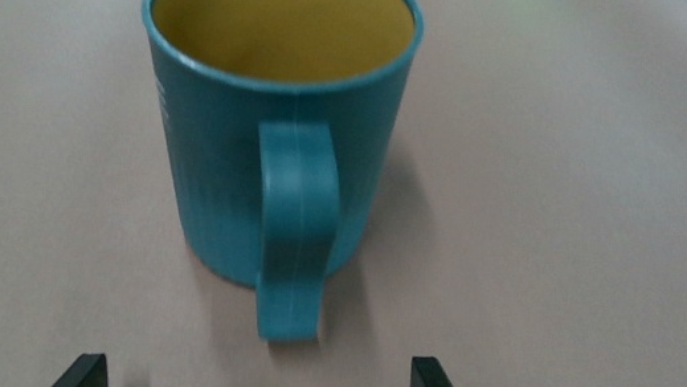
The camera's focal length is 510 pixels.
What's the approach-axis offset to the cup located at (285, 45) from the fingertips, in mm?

41 millimetres.

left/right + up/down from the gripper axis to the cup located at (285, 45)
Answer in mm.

7 millimetres to the right, 107 millimetres up.

